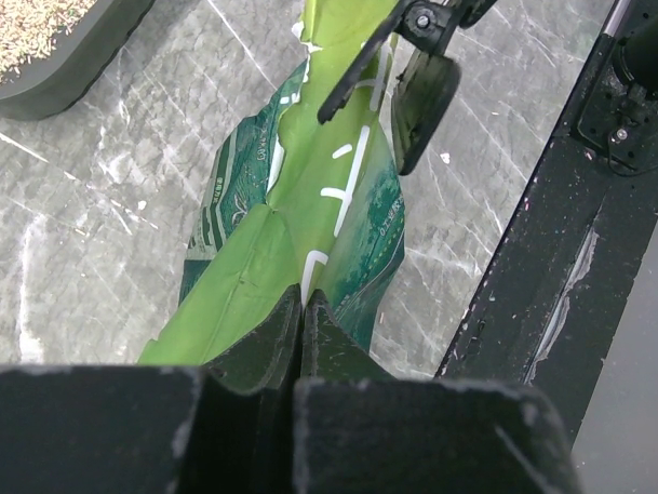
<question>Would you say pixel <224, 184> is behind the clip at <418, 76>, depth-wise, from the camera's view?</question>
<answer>yes</answer>
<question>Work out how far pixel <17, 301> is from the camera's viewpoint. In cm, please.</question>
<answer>28.8 cm</answer>
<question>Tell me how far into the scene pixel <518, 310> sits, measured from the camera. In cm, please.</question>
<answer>33.8 cm</answer>
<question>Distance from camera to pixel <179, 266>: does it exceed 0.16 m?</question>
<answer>yes</answer>
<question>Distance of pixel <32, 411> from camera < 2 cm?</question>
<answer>no</answer>
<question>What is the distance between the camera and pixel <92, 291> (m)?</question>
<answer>0.297 m</answer>
